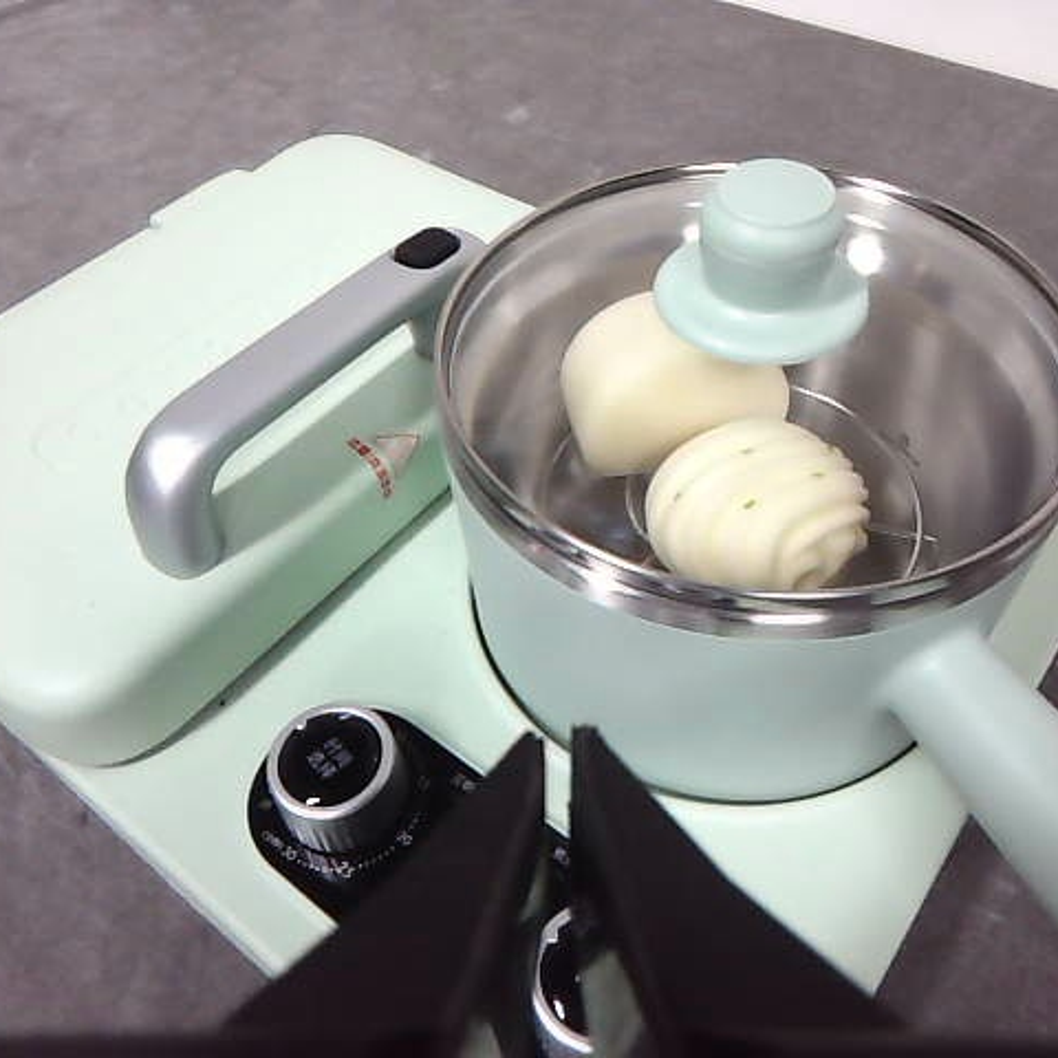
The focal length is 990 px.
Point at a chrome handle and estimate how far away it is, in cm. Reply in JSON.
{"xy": [223, 408], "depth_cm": 26.3}
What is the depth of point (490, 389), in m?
0.26
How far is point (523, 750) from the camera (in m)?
0.11
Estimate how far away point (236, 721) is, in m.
0.28
